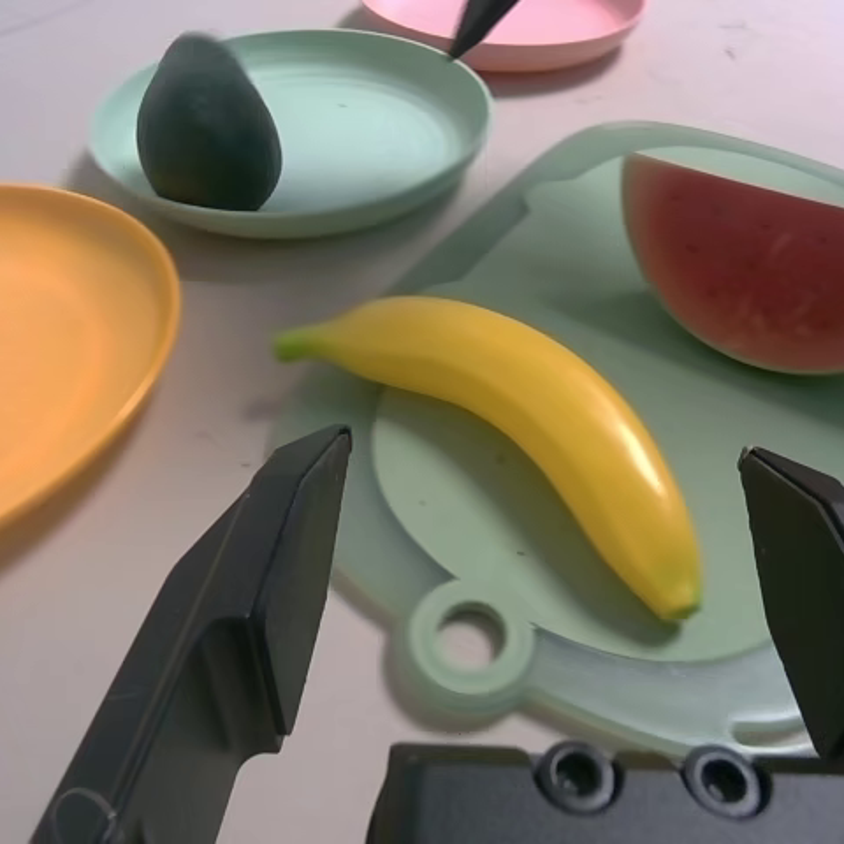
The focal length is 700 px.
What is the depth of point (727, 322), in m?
0.25
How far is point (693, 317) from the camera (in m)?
0.26
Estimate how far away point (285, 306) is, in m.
0.28
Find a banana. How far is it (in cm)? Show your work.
Position in the image: (507, 396)
Edge pixels: (357, 307), (695, 540)
Size in the image = sqrt((695 - 357)^2 + (540 - 307)^2) = 411 px
Real size ≈ 13.3 cm
Depth = focal length * real size / size in the image = 700 * 13.3 / 411 = 22.7 cm
